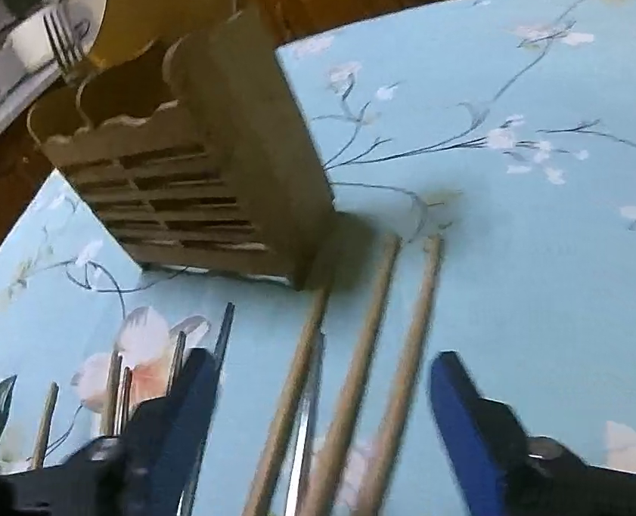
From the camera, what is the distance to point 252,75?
0.200 m

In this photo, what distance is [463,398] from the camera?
0.094 meters

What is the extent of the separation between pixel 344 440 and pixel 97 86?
8.00 inches

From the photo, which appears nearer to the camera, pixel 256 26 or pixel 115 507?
pixel 115 507

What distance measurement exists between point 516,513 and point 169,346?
0.224 meters

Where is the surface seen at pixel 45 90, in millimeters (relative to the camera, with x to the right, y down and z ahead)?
(-856, -517, 1212)

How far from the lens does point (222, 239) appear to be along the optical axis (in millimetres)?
242

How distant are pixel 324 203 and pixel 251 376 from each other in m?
0.106

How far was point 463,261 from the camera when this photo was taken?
21.8 centimetres

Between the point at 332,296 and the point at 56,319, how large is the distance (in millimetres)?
227

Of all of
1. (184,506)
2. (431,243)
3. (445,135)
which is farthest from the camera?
(445,135)

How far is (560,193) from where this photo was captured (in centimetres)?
22.0

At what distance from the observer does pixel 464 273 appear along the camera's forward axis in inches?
8.37

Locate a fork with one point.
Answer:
(61, 38)

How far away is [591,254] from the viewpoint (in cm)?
18.9

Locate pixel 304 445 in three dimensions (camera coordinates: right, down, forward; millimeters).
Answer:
(-6, 78, 184)

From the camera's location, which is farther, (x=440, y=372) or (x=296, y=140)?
(x=296, y=140)

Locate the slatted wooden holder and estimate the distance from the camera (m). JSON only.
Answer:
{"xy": [197, 166], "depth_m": 0.202}

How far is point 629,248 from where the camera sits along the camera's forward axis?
18.1 cm
